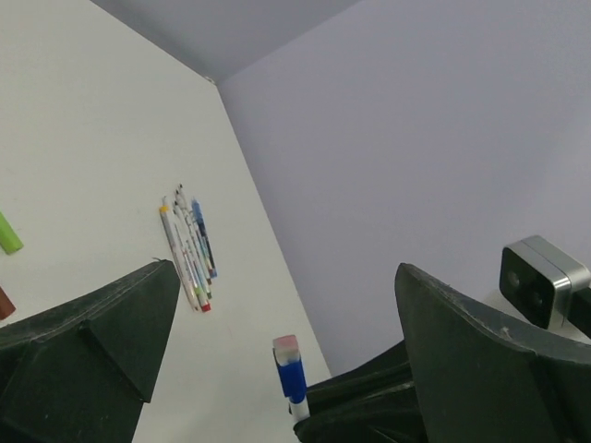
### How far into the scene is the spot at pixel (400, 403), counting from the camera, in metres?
0.214 m

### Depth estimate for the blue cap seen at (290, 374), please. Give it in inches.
7.5 in

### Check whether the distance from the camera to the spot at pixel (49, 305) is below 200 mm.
no

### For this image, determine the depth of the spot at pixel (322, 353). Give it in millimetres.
796 mm

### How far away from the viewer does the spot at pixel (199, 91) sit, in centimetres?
76.9 cm

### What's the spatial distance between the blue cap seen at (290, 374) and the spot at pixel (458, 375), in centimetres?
11.6 cm

